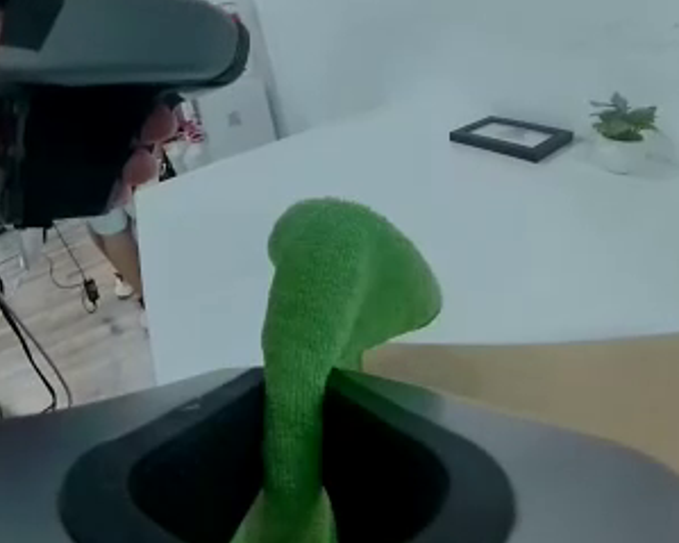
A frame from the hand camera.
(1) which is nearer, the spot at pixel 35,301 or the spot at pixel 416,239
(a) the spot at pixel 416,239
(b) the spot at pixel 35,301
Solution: (a)
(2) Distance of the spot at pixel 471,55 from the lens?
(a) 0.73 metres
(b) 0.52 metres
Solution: (b)
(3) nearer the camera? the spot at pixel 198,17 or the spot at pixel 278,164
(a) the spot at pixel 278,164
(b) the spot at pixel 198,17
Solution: (b)
